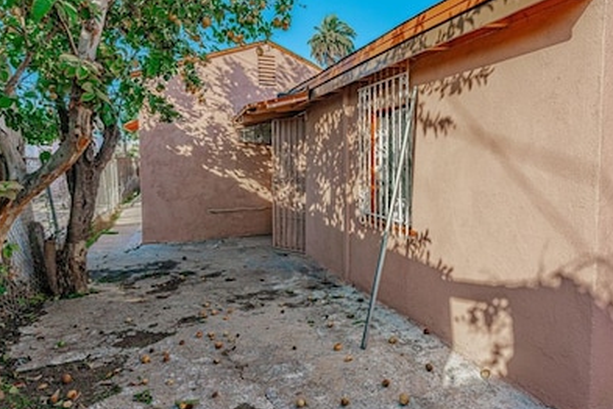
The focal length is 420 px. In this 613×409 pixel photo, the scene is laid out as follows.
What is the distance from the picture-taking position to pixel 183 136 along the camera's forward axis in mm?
9758

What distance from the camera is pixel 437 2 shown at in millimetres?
3251

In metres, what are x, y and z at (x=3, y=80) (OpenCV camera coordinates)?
(-2.21, -0.95, 3.55)

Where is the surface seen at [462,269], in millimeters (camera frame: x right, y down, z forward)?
(1363, 560, 3447)

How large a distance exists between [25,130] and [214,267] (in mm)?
3193

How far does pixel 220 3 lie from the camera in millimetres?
5222

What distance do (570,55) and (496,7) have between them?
59 cm

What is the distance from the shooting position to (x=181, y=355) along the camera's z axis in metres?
3.99

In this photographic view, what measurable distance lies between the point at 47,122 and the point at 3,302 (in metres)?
2.27

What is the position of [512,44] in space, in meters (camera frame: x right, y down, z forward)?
(1.50, -1.17, 2.77)

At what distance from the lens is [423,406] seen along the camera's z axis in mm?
2845

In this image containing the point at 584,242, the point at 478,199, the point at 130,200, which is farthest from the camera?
the point at 130,200

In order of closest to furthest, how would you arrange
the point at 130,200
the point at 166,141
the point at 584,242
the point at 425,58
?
the point at 584,242 < the point at 425,58 < the point at 166,141 < the point at 130,200

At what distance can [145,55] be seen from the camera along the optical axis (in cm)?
591

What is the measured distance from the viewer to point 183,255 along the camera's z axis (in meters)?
8.47

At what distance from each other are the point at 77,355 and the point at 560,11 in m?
4.74

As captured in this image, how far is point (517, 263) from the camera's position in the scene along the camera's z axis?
2842 millimetres

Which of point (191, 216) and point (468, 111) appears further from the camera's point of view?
point (191, 216)

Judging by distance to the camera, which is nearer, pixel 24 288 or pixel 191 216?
pixel 24 288

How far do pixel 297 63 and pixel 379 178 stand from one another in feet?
22.2

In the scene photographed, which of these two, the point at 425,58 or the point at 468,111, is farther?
the point at 425,58

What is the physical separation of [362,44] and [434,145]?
65.0 inches

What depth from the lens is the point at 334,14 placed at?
29.0 meters
